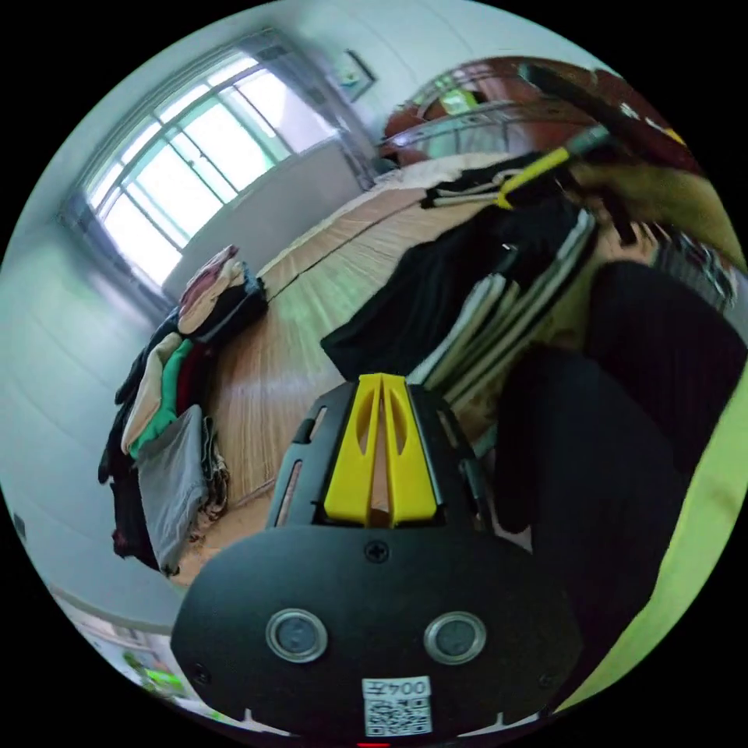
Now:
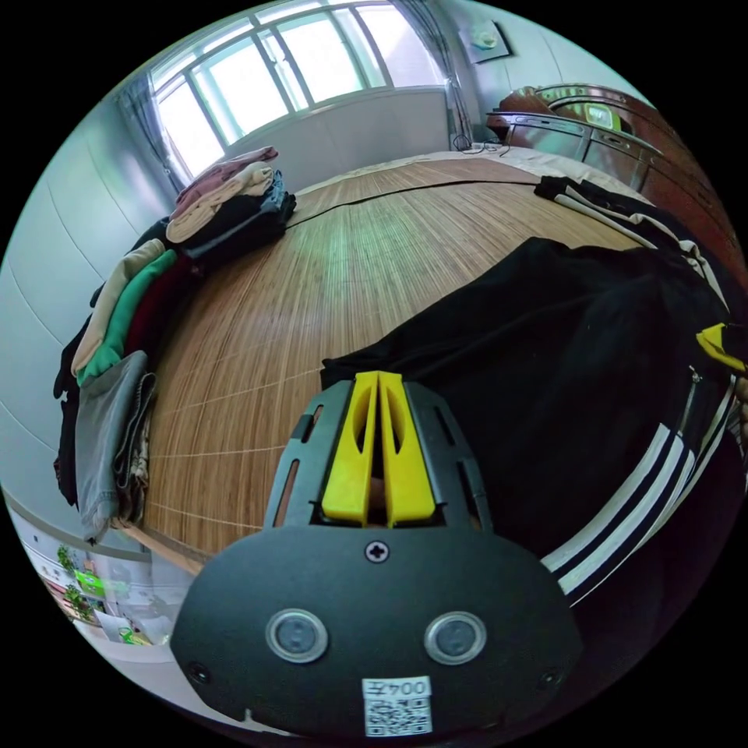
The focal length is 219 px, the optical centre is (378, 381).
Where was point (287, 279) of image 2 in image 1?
[288, 329]
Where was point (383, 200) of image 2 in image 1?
[327, 261]
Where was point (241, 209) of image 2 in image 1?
[233, 298]
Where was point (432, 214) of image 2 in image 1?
[360, 259]
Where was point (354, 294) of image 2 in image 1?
[331, 320]
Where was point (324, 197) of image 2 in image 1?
[283, 271]
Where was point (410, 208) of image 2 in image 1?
[347, 261]
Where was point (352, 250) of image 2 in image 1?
[321, 300]
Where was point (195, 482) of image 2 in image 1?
[271, 443]
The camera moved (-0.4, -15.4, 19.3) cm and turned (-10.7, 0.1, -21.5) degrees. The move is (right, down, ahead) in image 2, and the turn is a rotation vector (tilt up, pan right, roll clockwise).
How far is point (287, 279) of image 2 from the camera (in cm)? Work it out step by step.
Match in image 1: (288, 329)
Lens distortion: too large to triangulate
Depth by eye ≈ 35.9 cm
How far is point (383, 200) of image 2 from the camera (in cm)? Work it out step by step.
Match in image 1: (327, 261)
Lens distortion: too large to triangulate
Depth by eye ≈ 48.6 cm
